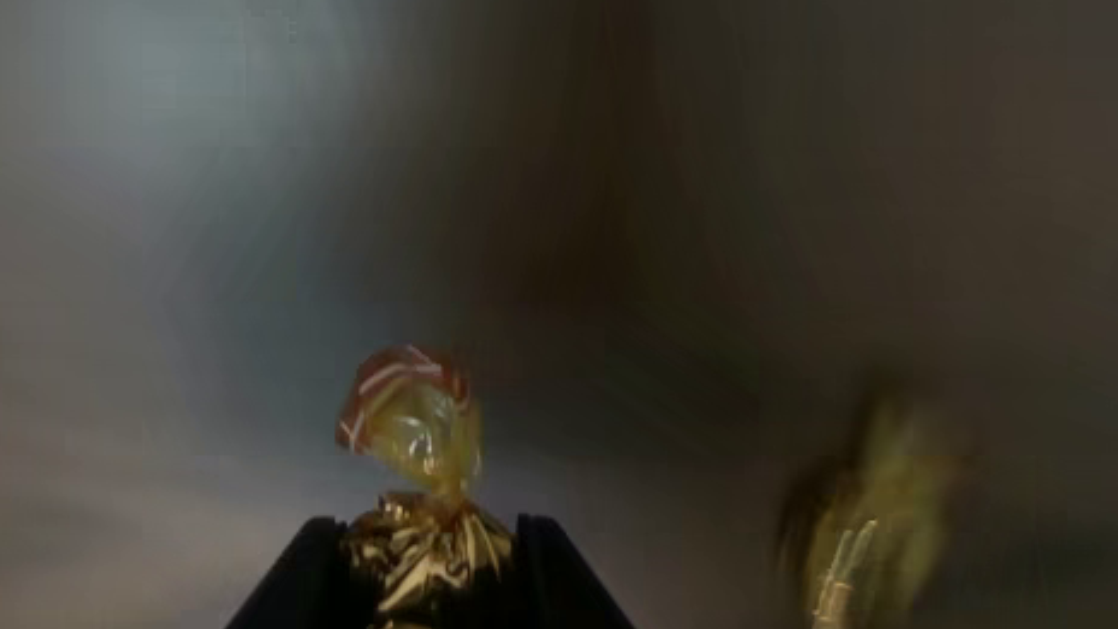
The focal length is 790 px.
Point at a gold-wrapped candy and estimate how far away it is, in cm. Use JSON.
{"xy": [434, 557], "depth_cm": 8.5}
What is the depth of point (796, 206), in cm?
13.0
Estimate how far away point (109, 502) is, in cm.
14.6
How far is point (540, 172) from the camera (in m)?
0.129
